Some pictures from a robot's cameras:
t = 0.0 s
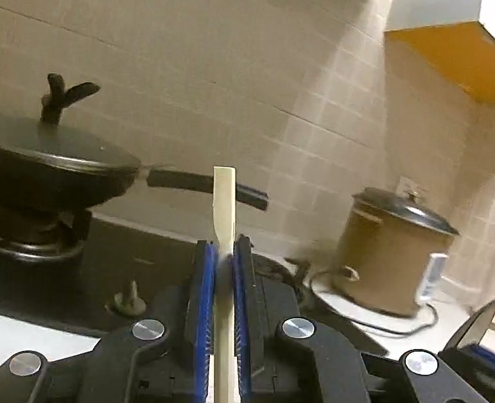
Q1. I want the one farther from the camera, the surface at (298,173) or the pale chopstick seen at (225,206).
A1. The surface at (298,173)

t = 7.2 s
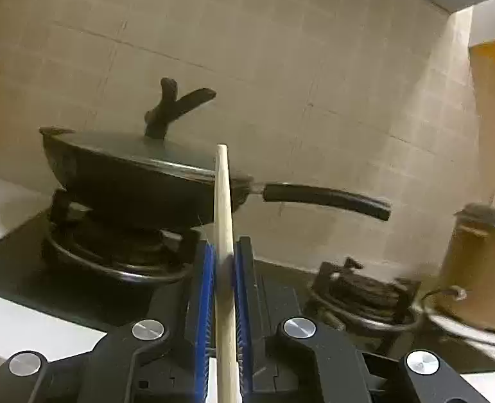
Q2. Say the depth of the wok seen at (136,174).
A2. About 16.6 inches

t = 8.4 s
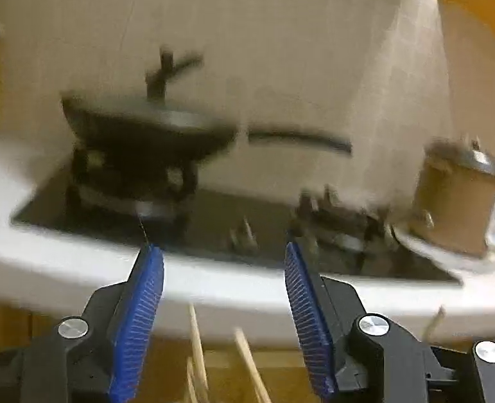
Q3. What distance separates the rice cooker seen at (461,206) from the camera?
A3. About 32.3 inches

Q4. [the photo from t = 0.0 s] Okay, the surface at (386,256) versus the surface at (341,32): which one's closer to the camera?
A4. The surface at (386,256)

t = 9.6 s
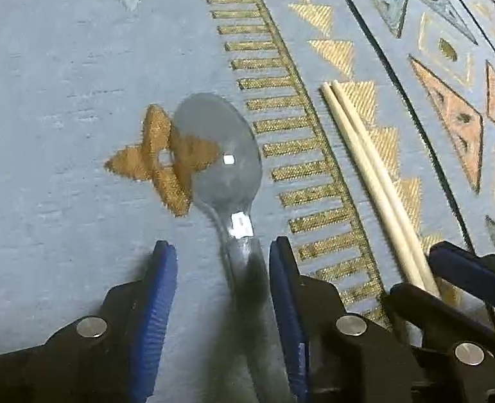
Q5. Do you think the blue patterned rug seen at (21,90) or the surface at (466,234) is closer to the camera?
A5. The blue patterned rug seen at (21,90)

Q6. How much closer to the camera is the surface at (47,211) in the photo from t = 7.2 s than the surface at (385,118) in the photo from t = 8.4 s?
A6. 17.9 inches

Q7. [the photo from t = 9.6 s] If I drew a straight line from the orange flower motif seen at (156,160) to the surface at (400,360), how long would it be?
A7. About 4.2 inches

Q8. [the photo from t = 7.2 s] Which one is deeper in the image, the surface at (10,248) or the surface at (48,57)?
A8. The surface at (48,57)

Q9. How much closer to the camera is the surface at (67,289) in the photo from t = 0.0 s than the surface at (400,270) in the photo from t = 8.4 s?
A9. 7.5 inches

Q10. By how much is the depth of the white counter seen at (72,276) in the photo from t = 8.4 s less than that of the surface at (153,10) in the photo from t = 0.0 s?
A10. 16.3 inches

